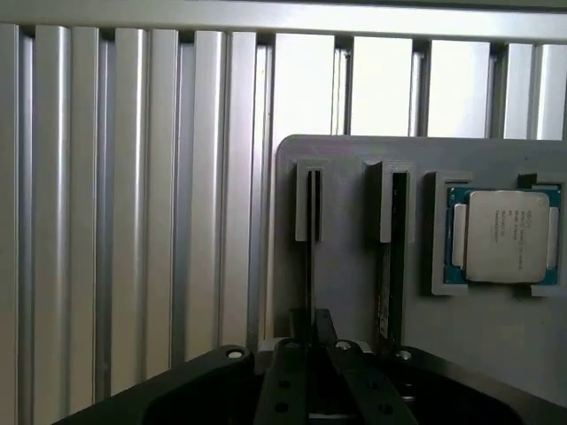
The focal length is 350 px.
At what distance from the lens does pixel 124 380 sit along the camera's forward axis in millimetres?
178

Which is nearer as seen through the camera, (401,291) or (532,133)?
(401,291)

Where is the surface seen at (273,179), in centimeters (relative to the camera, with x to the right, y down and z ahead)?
(-0.5, -1.9, 17.6)

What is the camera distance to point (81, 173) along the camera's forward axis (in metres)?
0.176

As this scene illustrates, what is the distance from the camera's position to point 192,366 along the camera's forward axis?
9.4 cm

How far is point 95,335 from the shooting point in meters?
0.178

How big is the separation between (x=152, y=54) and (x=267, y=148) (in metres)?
0.075

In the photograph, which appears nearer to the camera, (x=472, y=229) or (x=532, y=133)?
(x=472, y=229)

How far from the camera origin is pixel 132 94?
176 millimetres

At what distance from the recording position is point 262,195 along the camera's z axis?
7.01 inches

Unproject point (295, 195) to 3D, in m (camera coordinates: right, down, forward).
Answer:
(0.006, -0.010, 0.170)

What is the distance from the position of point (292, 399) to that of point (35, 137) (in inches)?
7.12

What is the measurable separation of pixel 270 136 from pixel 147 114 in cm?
6.4

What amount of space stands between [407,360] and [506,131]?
14.1 cm

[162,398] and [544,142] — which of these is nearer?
[162,398]

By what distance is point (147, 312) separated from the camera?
0.178 meters

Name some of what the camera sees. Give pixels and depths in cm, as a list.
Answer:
- grey holder (354, 266): 17.0 cm
- ram (313, 239): 14.8 cm

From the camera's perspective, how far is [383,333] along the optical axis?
0.527 ft
